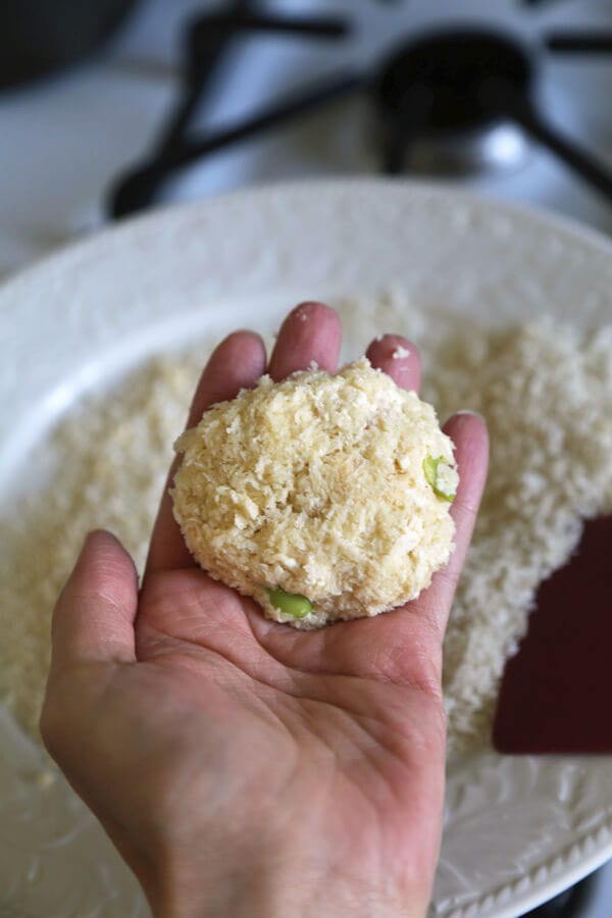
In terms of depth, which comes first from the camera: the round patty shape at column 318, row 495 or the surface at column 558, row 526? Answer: The round patty shape at column 318, row 495.
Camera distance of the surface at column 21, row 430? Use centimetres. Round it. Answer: 57cm.
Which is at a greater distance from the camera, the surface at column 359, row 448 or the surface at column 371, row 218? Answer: The surface at column 371, row 218.
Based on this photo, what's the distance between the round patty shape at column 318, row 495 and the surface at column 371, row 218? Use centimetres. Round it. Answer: 21cm.
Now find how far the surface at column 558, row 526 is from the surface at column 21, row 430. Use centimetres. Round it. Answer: 20cm.
